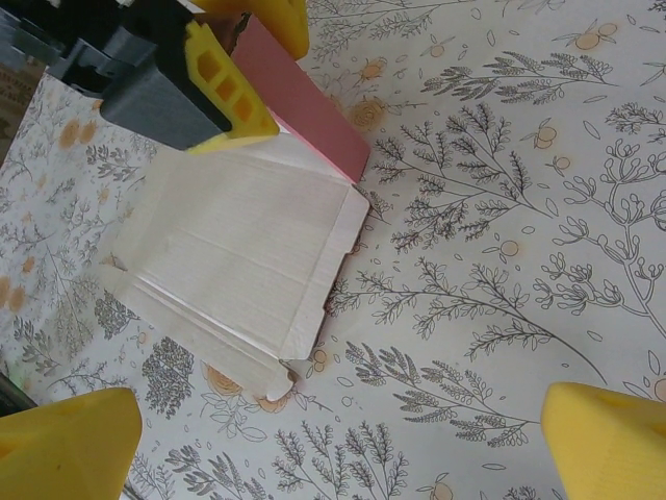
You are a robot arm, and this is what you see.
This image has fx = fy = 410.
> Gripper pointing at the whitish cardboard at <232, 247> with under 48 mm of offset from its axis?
no
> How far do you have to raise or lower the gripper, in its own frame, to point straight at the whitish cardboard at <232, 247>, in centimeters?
It's 6.1 cm down in the gripper's frame.
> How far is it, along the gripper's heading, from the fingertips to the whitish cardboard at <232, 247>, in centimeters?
21.9 cm in the pointing direction.
